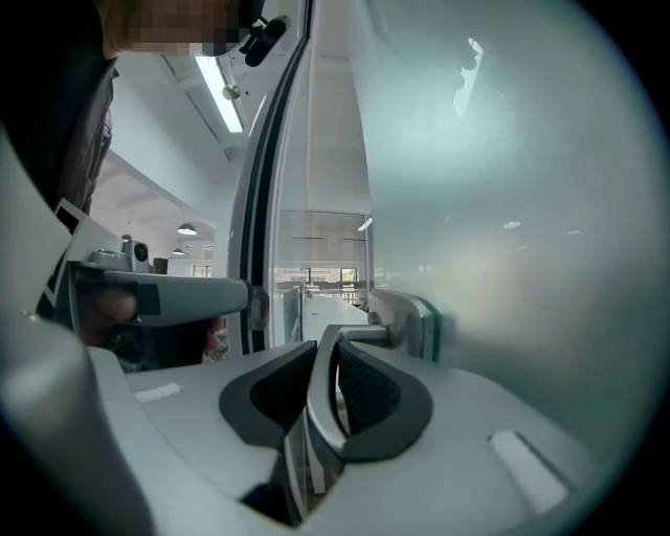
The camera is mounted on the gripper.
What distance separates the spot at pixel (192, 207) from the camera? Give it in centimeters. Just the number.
215.7

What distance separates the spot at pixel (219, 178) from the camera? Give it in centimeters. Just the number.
271.3

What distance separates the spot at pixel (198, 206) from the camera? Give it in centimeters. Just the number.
230.6

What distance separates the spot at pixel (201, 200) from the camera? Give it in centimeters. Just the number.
235.3

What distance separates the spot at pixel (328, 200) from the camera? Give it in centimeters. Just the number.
327.9

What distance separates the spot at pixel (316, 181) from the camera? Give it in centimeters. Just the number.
324.2

